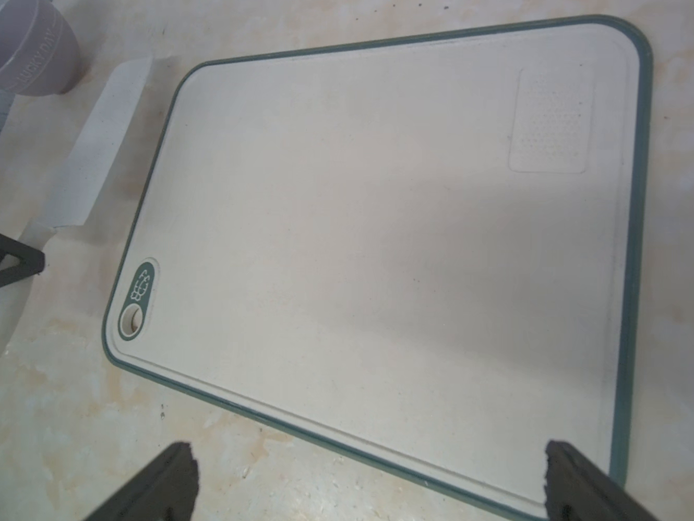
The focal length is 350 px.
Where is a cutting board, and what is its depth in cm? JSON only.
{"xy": [381, 264], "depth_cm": 24.0}
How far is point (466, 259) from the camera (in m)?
0.222
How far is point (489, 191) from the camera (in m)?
0.226
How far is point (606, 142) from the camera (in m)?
0.209
